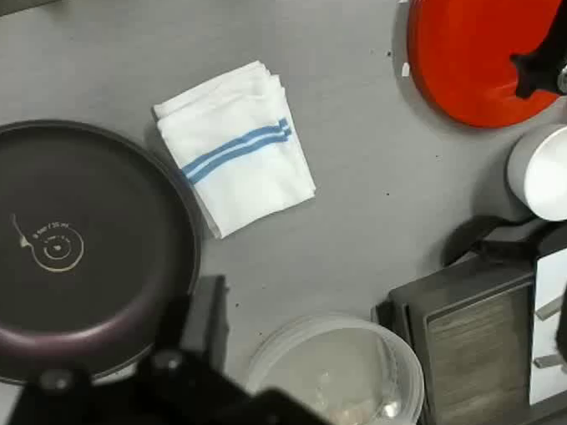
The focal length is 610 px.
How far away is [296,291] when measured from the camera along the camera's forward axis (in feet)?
2.661

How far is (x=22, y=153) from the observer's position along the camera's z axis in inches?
25.15

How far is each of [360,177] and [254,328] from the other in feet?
0.799

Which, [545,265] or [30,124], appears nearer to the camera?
[30,124]

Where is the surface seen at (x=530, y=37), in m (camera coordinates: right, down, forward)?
(0.305, -0.216, 0.767)

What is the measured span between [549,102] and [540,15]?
0.367ft

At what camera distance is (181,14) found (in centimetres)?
65.5

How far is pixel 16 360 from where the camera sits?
0.688m

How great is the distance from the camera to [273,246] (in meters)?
0.779

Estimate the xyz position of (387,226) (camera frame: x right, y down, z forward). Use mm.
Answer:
(139, 19, 817)

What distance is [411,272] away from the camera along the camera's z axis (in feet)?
2.803

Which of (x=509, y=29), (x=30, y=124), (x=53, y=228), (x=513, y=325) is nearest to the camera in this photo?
(x=30, y=124)

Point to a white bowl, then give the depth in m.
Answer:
(559, 170), 0.803 m

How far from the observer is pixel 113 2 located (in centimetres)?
63.2

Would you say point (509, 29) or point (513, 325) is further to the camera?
point (513, 325)

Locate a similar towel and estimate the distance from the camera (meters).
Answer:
[237,150], 0.697 meters

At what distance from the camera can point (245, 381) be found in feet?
2.706

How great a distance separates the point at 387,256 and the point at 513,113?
9.67 inches

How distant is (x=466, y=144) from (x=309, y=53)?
252 mm

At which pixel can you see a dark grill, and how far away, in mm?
(475, 346), 846 mm
